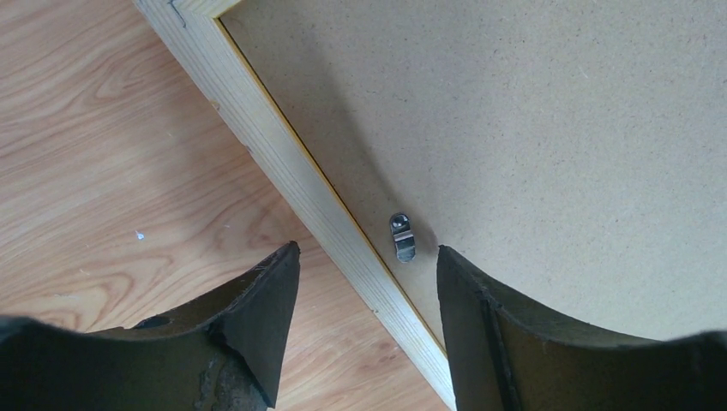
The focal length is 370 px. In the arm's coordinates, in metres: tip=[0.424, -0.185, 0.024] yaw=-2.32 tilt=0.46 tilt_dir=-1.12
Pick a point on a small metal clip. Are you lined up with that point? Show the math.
Small metal clip: at (399, 226)
Going straight down, the gripper lands at: (363, 242)
Offset right in the picture ≈ 0.015 m
Offset up in the picture ≈ 0.006 m
Picture right, in the arm's axes = (cos(yaw), sin(yaw)) = (cos(-2.32), sin(-2.32)) = (-0.681, -0.732)
Picture up, in the arm's axes = (-sin(yaw), cos(yaw)) = (0.732, -0.681)
Move = offset right · picture right + offset up · picture up = 0.015 · (-0.681, -0.732) + 0.006 · (0.732, -0.681) = (-0.006, -0.015) m
New position = tip + move = (0.424, -0.185) + (-0.006, -0.015) = (0.418, -0.200) m
Length of the move = √((-0.006)² + (-0.015)²) = 0.016 m
Lined up (within 0.02 m)? 0.016 < 0.02, so yes
